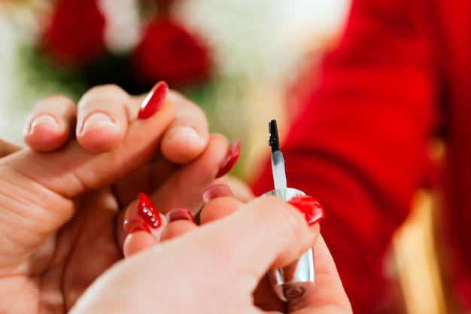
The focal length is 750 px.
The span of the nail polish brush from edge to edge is 1.8 cm.
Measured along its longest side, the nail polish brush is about 6.7 cm.
